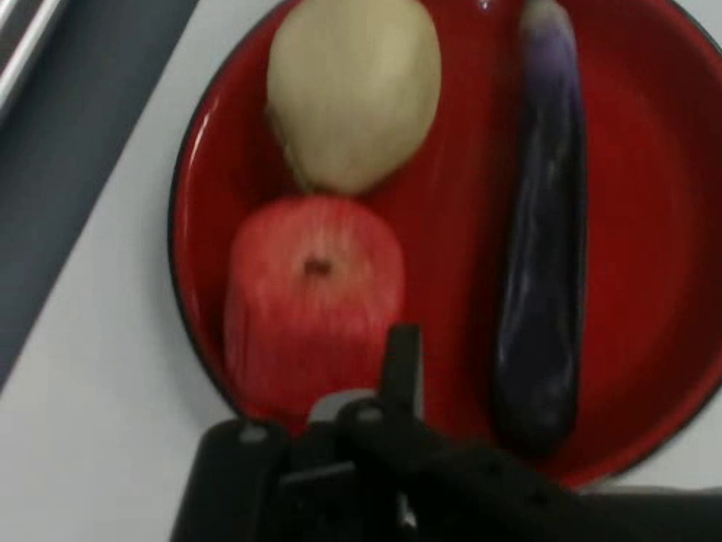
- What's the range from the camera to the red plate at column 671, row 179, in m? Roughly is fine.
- 0.38 m from the camera.
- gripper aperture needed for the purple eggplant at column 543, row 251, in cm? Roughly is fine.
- My estimate is 3 cm.
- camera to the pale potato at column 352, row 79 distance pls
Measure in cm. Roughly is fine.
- Depth: 35 cm.
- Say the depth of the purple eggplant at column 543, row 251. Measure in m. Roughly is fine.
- About 0.35 m.
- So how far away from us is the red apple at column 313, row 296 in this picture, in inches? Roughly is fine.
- Approximately 12 in.
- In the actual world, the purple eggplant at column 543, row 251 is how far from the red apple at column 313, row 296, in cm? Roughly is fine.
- Roughly 9 cm in a straight line.
